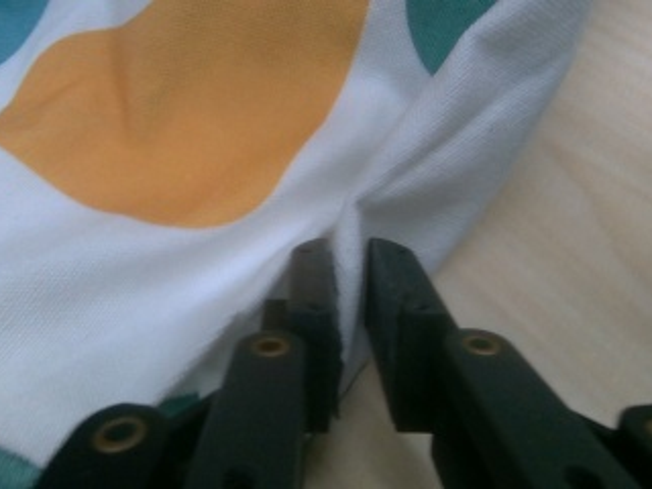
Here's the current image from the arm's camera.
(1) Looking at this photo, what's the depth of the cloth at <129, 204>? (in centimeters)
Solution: 12.0
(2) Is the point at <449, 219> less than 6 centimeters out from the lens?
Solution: No.
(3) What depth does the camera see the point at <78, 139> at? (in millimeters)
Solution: 135
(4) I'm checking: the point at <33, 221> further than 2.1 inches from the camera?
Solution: Yes.
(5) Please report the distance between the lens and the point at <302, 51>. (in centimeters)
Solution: 13.7
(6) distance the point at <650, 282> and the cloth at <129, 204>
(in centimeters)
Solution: 14.0
